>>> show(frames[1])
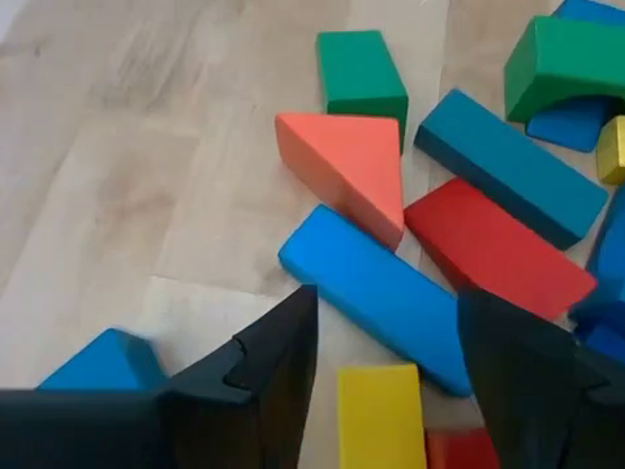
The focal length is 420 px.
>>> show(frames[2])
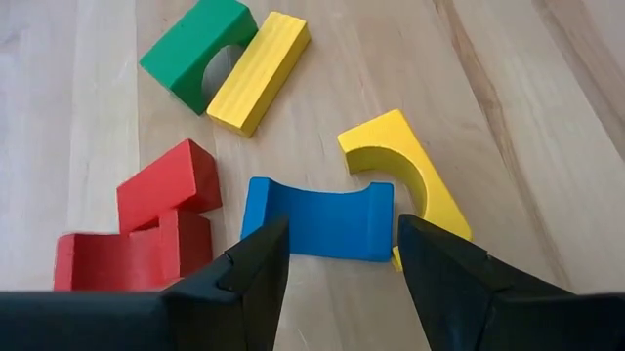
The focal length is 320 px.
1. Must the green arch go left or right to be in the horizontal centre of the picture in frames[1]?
left
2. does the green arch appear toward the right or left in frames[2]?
left
